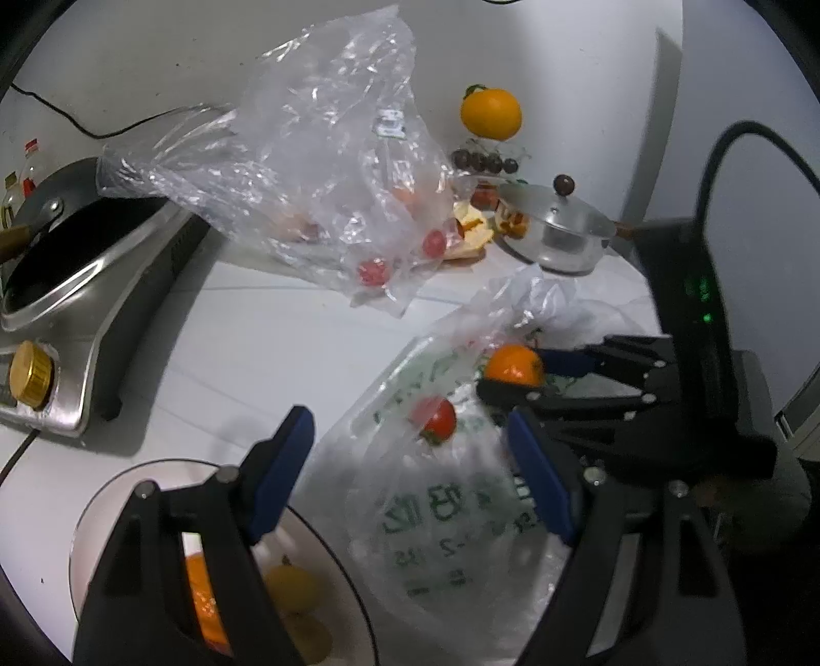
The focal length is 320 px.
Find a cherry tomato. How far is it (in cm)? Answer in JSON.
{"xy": [439, 426], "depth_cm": 16.8}
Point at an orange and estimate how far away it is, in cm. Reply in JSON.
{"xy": [513, 363], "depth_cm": 19.0}
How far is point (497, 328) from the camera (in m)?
0.18
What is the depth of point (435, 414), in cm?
16.9
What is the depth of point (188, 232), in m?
0.27
